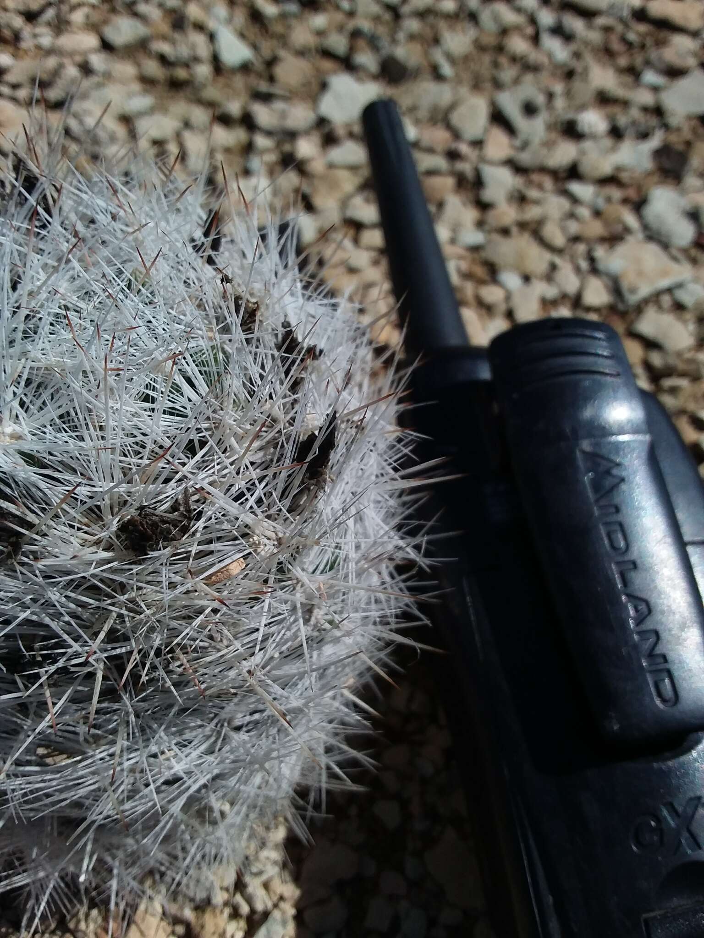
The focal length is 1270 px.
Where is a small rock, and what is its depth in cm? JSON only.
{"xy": [642, 270], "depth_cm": 32.1}
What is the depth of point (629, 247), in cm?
32.4
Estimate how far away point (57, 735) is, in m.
0.204
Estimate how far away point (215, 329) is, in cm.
20.6
